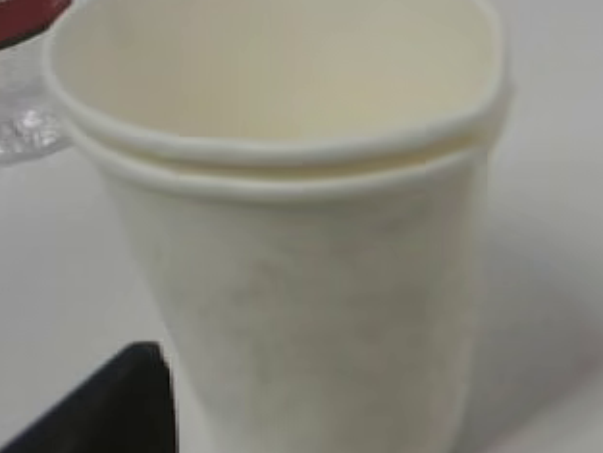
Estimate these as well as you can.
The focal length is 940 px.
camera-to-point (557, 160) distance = 27.2 cm
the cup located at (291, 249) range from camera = 14.2 cm
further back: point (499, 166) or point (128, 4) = Point (499, 166)
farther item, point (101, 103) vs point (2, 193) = Point (2, 193)
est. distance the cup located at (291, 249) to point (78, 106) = 3.6 cm
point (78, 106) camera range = 14.0 cm
